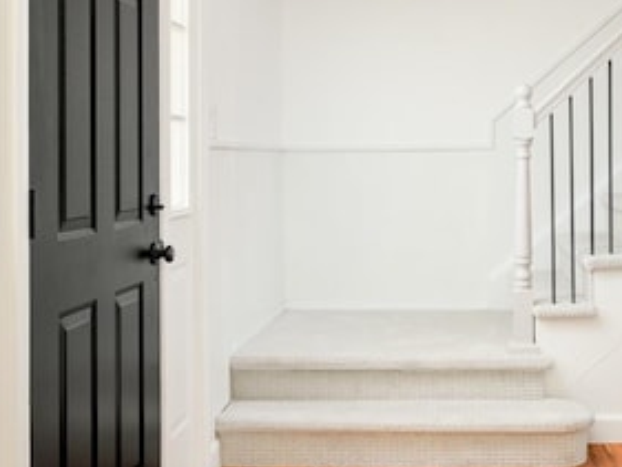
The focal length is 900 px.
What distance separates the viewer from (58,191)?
232 cm

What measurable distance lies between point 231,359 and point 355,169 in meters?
1.66

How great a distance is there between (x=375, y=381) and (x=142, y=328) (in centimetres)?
134

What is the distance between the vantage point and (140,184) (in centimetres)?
290

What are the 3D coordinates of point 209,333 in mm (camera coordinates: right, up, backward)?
(-389, -387, -3658)

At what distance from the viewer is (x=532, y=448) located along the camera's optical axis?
11.8 ft

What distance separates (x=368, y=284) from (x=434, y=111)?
109 centimetres

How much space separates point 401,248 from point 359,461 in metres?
1.79

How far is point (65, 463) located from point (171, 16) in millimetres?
1624

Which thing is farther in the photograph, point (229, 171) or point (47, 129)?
point (229, 171)

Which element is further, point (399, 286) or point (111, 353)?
point (399, 286)

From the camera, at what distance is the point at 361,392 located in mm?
3988

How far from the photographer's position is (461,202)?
17.1ft

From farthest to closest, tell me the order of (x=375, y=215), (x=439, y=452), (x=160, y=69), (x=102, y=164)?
(x=375, y=215)
(x=439, y=452)
(x=160, y=69)
(x=102, y=164)

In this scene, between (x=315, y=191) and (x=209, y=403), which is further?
(x=315, y=191)

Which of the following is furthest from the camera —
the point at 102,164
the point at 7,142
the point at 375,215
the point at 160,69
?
the point at 375,215

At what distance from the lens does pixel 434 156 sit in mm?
5196

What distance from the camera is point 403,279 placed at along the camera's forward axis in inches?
209

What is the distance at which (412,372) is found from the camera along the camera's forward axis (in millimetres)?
3957

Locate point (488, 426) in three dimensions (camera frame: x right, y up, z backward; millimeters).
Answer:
(714, -772, -3600)

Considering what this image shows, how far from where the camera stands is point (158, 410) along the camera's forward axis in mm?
3140

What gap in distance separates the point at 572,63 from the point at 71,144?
3362 millimetres

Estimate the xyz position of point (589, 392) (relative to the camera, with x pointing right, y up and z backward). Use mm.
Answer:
(1222, -700, -3863)
